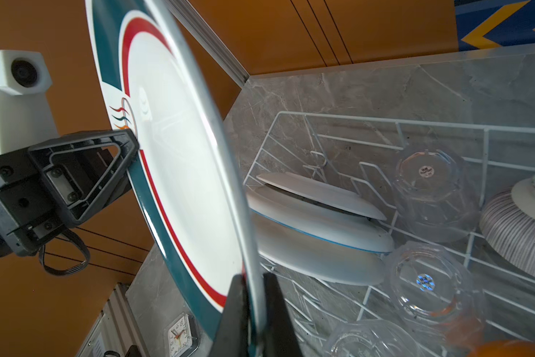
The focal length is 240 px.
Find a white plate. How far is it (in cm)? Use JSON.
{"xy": [334, 196], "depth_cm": 27.7}
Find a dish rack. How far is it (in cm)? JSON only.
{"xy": [339, 149], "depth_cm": 47.0}
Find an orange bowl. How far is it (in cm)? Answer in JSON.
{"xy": [500, 355], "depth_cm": 20.3}
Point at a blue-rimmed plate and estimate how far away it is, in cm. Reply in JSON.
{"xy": [163, 101], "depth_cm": 13.4}
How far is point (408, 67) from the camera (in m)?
0.466
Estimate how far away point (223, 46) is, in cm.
80.4
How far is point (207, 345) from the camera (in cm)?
43.8
